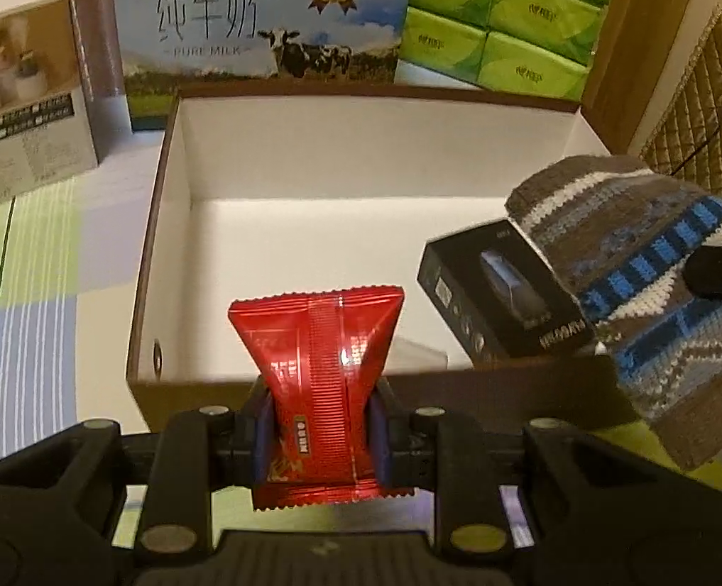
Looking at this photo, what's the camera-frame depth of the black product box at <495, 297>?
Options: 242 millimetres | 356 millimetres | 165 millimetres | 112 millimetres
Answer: 356 millimetres
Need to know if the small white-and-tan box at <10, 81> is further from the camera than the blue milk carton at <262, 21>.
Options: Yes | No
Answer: No
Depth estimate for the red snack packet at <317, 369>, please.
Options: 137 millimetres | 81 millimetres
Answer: 137 millimetres
